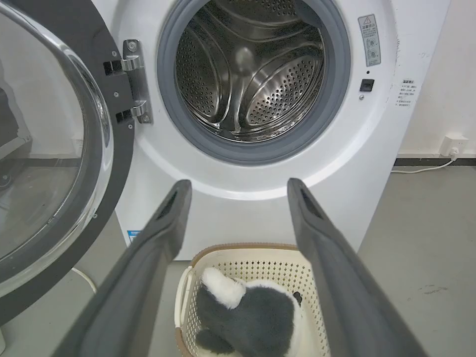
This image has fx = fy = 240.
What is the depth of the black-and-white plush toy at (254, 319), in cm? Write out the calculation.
Physical span ~ 21.1 cm
Endpoints: (196, 306), (302, 331)
Span in the image = sqrt((302 - 196)**2 + (331 - 306)**2) = 109 px
Distance = focal length * physical span / span in the image = 240 * 21.1 / 109 = 46.5 cm
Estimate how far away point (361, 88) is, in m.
0.440
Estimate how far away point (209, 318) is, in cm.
47.9
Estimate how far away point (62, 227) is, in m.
0.292
